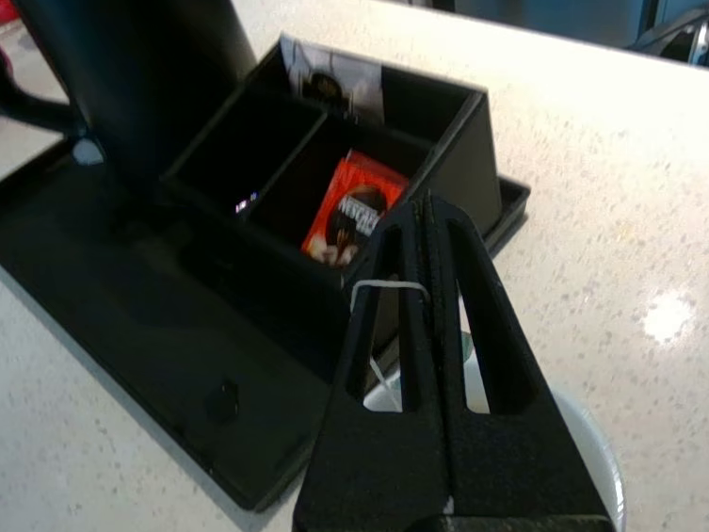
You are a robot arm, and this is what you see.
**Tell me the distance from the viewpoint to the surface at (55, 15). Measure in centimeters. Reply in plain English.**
From where the picture was taken, the surface at (55, 15) is about 34.5 centimeters away.

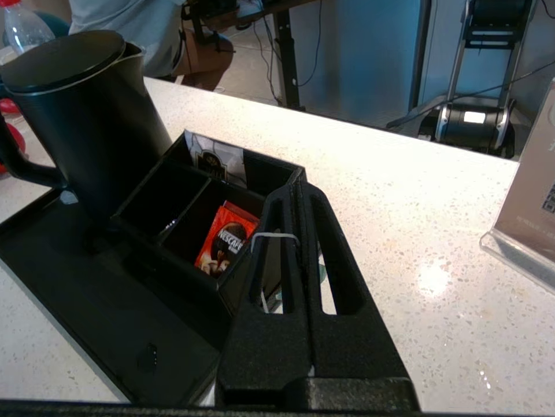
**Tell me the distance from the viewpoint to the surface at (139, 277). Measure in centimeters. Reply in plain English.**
From where the picture was taken, the surface at (139, 277) is about 39.1 centimeters away.

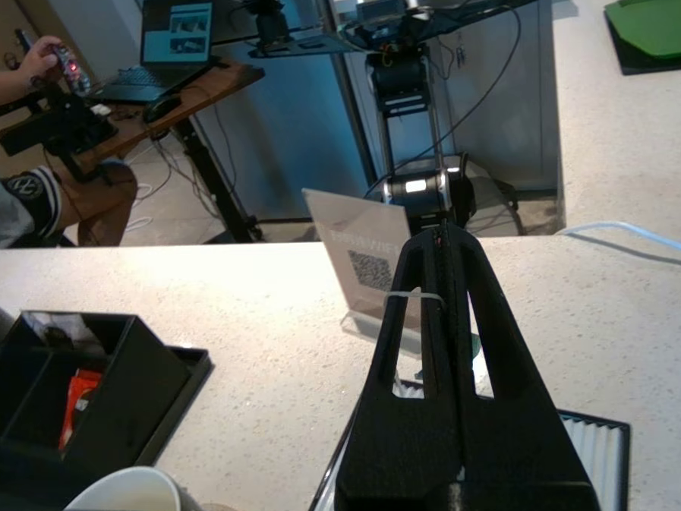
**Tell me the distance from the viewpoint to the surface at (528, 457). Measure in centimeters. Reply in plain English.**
From where the picture was taken, the surface at (528, 457) is about 6.7 centimeters away.

